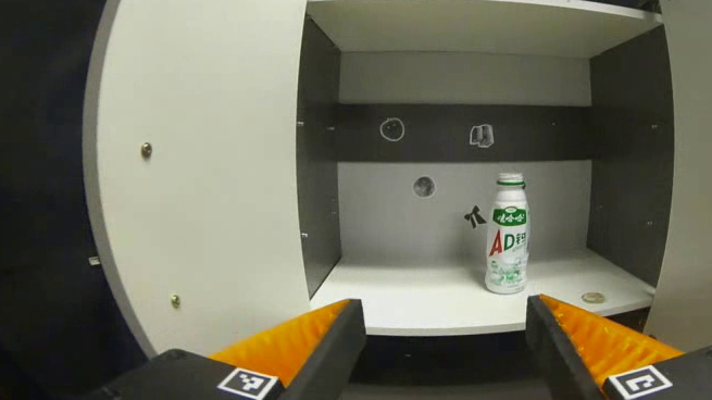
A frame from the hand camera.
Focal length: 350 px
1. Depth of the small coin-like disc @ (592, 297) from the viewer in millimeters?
About 405 mm
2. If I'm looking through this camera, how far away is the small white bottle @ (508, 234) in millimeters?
About 451 mm
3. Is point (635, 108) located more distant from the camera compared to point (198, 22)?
Yes
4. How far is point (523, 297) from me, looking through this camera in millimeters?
About 455 mm
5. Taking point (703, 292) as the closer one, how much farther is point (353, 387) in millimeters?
About 281 mm
